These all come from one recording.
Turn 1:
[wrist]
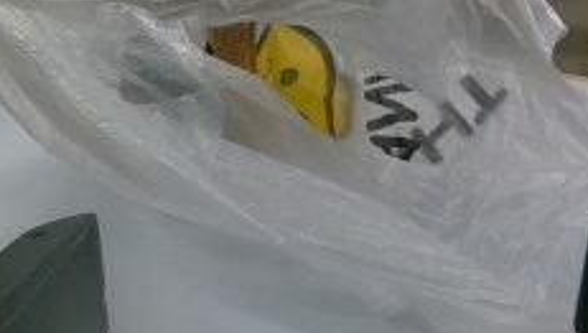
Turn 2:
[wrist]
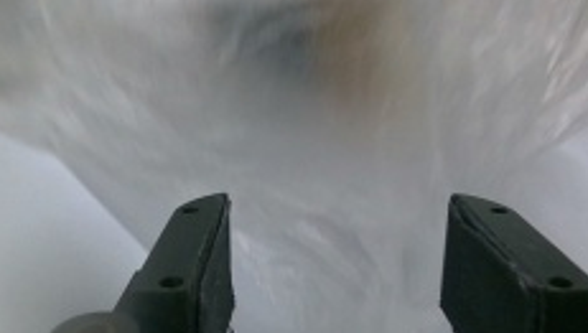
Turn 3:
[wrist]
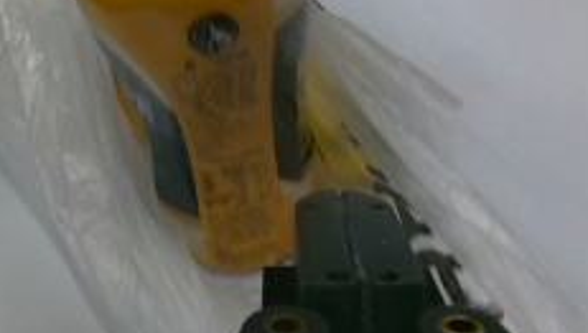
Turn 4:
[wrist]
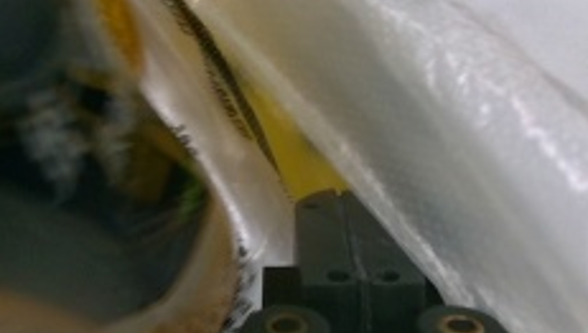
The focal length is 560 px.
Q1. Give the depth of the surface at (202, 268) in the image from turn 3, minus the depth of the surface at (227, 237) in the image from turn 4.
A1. 0.099 m.

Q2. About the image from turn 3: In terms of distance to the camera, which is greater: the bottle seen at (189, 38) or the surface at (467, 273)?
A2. The surface at (467, 273).

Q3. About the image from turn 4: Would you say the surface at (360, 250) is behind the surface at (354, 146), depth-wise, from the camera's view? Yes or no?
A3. No.

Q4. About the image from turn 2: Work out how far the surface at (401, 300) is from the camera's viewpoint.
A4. 0.206 m.

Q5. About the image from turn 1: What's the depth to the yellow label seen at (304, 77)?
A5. 0.309 m.

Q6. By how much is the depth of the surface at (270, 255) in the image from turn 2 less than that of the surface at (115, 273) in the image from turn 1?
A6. 0.049 m.

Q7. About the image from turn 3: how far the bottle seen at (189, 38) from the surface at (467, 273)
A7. 0.143 m.

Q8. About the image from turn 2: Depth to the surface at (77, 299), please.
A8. 0.218 m.

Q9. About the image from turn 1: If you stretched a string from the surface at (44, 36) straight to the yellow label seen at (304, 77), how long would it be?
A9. 0.196 m.

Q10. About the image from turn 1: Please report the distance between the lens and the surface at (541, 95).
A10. 0.228 m.

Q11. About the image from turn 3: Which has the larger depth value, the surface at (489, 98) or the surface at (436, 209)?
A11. The surface at (489, 98).

